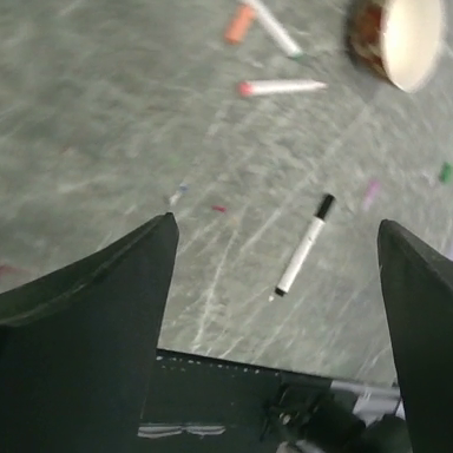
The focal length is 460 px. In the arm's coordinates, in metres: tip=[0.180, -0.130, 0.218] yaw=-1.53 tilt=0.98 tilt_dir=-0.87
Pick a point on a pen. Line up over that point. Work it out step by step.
Pen: pixel (319, 220)
Spot straight below the gripper: (27, 123)
Error right in the picture ≈ 0.268 m
Error up in the picture ≈ -0.155 m
Picture right, in the arm's axes = (cos(yaw), sin(yaw)) = (cos(-1.53), sin(-1.53)) = (0.041, -0.999)
Picture up, in the arm's axes = (-sin(yaw), cos(yaw)) = (0.999, 0.041)
Move = error right × picture right + error up × picture up = 0.268 × (0.041, -0.999) + (-0.155) × (0.999, 0.041) = (-0.144, -0.274) m
New position = tip + move = (0.180, -0.130) + (-0.144, -0.274) = (0.036, -0.404) m
Length of the move = √((-0.144)² + (-0.274)²) = 0.310 m
Lined up before moving (within 0.02 m)? 0.310 ≥ 0.02, so no
